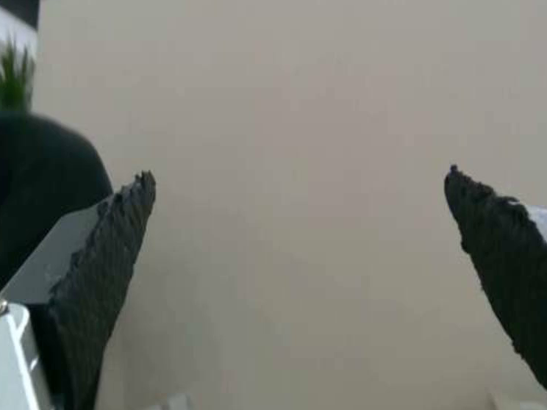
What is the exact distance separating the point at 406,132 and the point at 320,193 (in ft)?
1.173

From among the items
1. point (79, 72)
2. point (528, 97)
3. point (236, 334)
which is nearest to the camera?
point (528, 97)

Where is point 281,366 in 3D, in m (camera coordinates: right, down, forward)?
(0.034, 0.467, 1.407)

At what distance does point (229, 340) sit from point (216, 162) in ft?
1.884

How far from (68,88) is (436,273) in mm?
1990

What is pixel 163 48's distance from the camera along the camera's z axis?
1.754 metres

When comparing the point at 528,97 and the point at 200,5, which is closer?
the point at 528,97

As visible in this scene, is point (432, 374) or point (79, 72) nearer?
point (432, 374)

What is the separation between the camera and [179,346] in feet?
5.198

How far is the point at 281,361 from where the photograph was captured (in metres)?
1.408

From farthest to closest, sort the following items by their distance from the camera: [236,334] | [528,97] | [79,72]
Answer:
[79,72] > [236,334] > [528,97]

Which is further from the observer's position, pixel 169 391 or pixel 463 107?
pixel 169 391

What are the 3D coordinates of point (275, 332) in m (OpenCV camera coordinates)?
(0.009, 0.375, 1.430)

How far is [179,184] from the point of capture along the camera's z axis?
1.656 meters

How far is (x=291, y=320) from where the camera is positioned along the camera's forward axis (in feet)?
4.625

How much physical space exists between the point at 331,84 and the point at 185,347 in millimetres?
1040

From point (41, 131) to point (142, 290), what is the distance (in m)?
0.778

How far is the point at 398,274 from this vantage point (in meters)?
1.281

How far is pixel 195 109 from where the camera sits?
5.431 feet

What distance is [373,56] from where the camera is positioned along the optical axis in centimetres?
136.6

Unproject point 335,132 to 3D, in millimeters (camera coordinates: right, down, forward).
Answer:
(245, -216, 1401)

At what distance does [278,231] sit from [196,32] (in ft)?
2.717

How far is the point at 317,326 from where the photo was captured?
1370 mm
